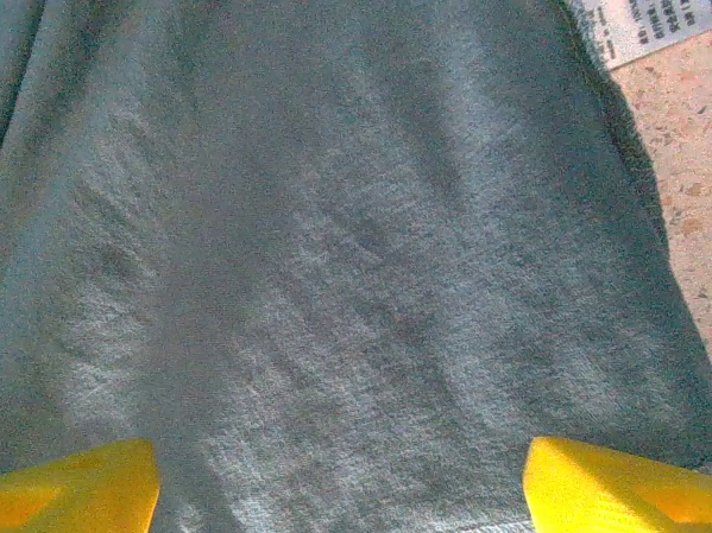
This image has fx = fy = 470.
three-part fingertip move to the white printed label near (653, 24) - Right 7 centimeters, up 8 centimeters, forward 6 centimeters
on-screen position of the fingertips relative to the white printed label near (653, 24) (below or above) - Below
